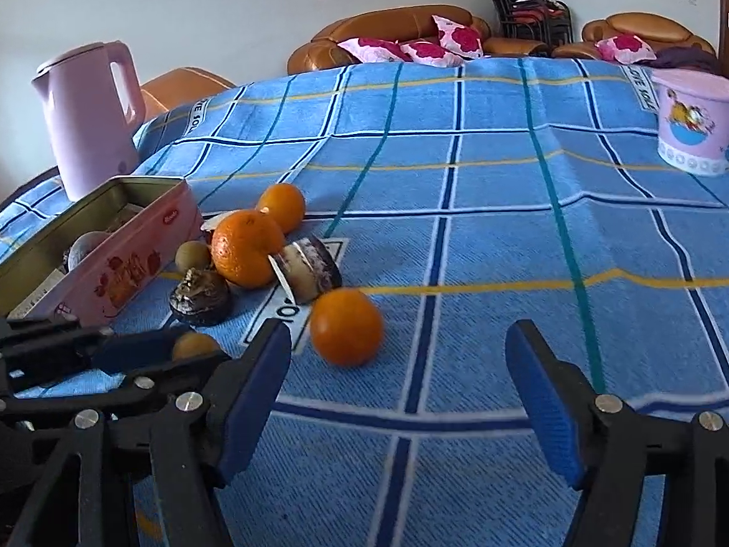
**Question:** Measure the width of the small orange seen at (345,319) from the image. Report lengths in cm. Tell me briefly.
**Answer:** My estimate is 3.3 cm.

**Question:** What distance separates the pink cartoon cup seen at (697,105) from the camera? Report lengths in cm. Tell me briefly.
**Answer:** Roughly 24.4 cm from the viewpoint.

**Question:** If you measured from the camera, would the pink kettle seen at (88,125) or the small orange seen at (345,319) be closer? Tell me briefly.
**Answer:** Pretty sure it's the small orange.

